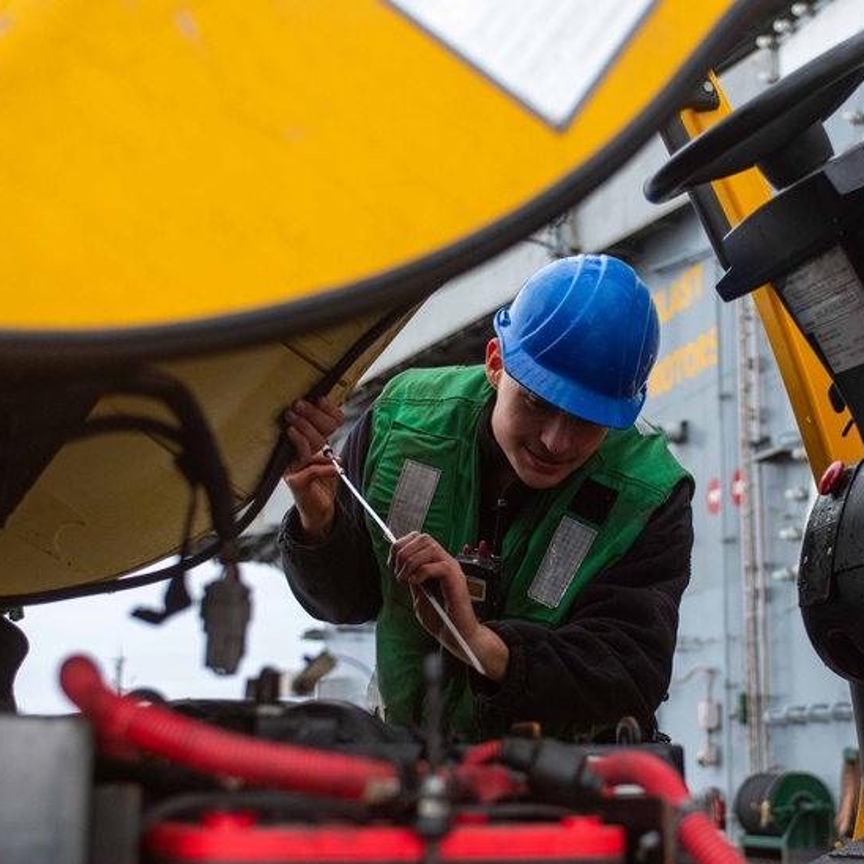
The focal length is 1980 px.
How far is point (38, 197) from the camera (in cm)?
173.4
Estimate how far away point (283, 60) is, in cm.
179.8
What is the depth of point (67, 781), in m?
1.761
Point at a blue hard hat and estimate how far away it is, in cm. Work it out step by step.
Pixel: (582, 338)
Edges: (543, 270), (631, 423)
Apparent span = √((631 − 543)² + (423 − 270)²) = 177 px
Actual span ≈ 25.0 cm
Depth = focal length × actual span / apparent span = 1980 × 25.0 / 177 = 279.7 cm
